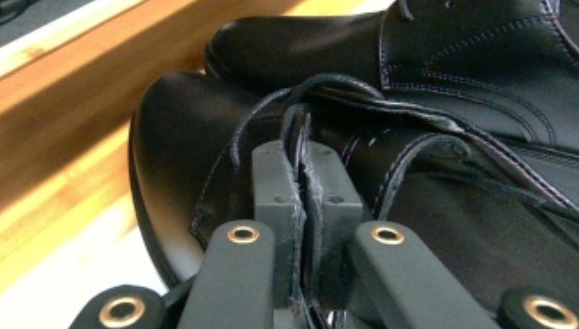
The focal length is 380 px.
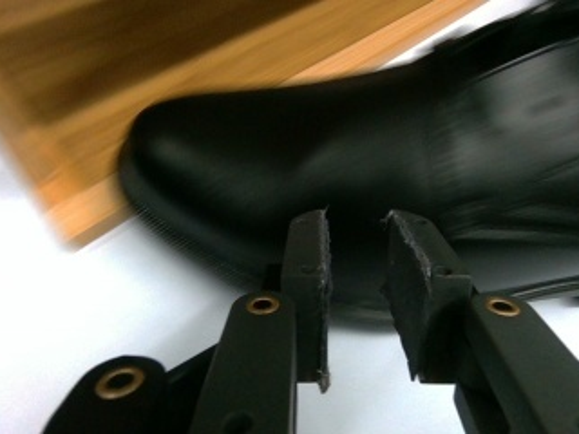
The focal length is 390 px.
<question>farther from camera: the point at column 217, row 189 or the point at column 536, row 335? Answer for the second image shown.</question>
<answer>the point at column 217, row 189</answer>
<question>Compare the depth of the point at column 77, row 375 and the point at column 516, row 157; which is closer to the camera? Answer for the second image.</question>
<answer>the point at column 516, row 157</answer>
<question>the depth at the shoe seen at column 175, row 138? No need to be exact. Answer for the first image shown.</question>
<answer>0.18 m</answer>
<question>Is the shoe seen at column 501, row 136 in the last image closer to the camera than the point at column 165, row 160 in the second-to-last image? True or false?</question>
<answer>true</answer>
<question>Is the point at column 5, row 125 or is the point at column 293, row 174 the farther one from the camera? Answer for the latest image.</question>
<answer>the point at column 5, row 125</answer>
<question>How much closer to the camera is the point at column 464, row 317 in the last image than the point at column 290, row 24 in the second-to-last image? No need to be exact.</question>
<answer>0.16 m</answer>
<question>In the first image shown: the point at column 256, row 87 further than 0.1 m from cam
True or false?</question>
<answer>true</answer>
